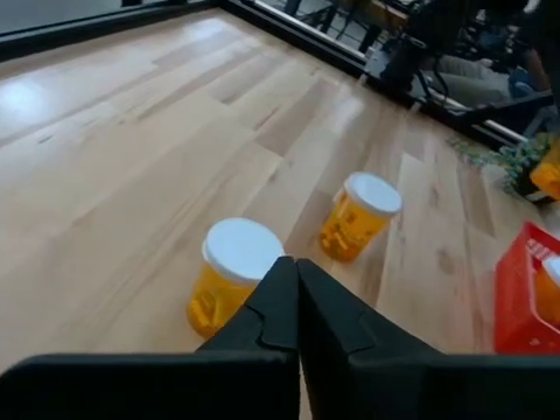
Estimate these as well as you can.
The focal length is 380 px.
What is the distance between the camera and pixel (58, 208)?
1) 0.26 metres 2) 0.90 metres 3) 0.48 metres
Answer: 1)
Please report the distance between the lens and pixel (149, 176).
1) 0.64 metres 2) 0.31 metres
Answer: 2)
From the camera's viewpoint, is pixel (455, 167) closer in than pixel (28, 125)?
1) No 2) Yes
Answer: 1)
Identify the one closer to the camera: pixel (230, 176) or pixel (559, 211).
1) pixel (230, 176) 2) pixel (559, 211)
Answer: 1)
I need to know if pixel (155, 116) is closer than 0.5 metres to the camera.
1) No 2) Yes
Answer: 2)
